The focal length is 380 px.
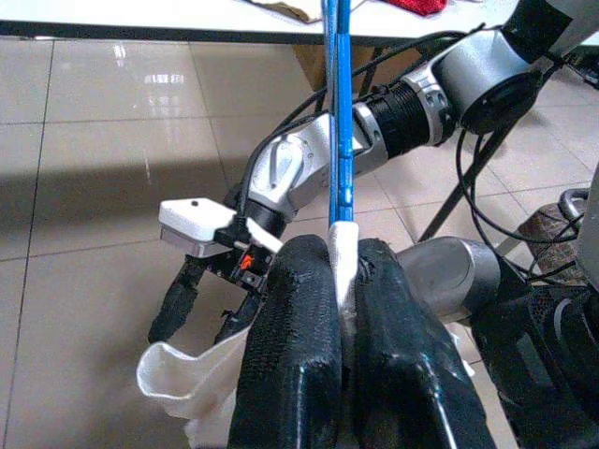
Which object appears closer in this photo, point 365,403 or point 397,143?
point 365,403

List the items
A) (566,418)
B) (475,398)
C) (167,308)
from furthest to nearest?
(167,308) → (566,418) → (475,398)

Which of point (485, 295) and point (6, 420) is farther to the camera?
point (6, 420)

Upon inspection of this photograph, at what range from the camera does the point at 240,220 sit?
0.260m

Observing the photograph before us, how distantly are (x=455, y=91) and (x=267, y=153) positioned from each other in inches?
6.27

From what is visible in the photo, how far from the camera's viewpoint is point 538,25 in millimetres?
270

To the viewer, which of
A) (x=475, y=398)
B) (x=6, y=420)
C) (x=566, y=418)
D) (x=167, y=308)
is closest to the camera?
(x=475, y=398)

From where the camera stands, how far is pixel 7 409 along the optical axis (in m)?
0.747

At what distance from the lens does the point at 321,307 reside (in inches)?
2.57

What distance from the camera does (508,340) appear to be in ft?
0.958

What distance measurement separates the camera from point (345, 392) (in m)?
0.066

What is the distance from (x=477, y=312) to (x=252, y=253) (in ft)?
0.707

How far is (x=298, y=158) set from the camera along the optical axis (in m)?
0.309

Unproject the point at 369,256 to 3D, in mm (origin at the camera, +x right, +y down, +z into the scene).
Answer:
(13, 6, 76)

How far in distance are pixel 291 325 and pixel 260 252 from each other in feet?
0.746

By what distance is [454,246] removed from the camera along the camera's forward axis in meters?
0.326

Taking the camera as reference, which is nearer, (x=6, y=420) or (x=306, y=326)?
(x=306, y=326)

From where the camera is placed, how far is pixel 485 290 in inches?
12.86

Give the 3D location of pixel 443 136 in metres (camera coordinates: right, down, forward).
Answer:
(0.119, -0.078, 0.321)

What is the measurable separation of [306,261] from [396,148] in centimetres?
27.0

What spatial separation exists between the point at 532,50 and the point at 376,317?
30.5 cm

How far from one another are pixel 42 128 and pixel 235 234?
1231 millimetres

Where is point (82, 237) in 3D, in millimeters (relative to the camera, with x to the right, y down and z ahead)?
(-577, 25, 986)
